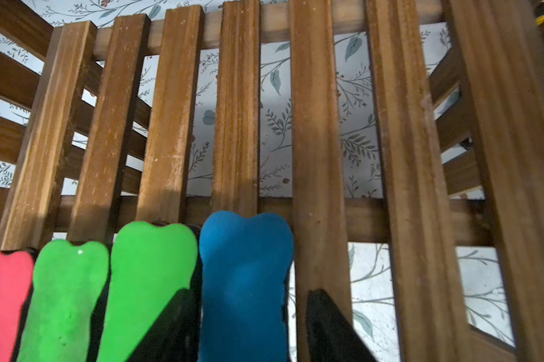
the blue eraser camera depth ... 0.10 m.
